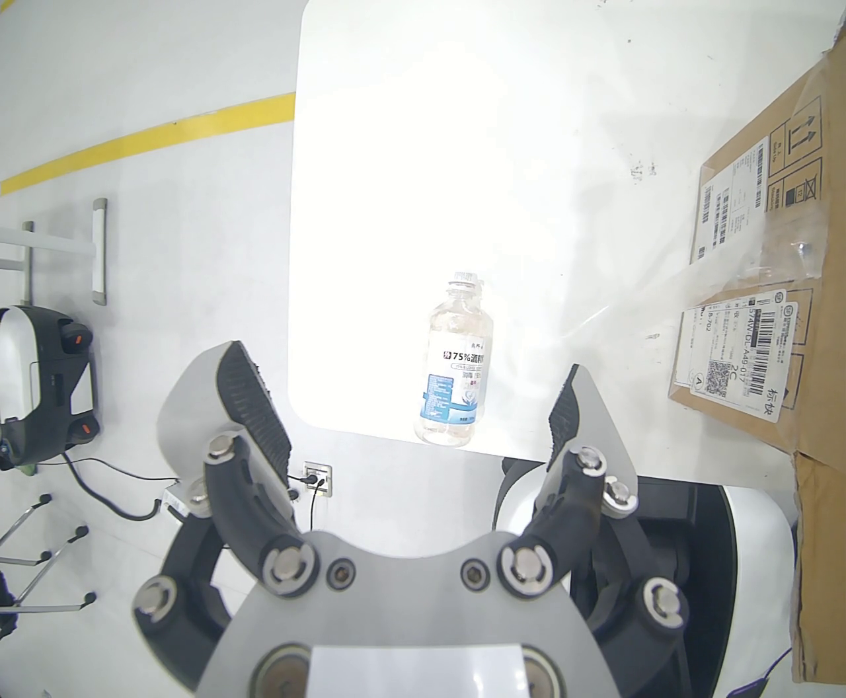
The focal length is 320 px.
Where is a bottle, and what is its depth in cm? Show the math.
Position in the image: (459, 326)
Opposite edges: (444, 445), (468, 272)
Span in the image = sqrt((468 - 444)^2 + (445 - 272)^2) = 175 px
Real span: about 17.8 cm
Depth = focal length * real span / span in the image = 320 * 17.8 / 175 = 32.5 cm
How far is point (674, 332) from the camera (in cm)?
31.0
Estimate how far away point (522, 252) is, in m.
0.34
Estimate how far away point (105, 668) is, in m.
1.61
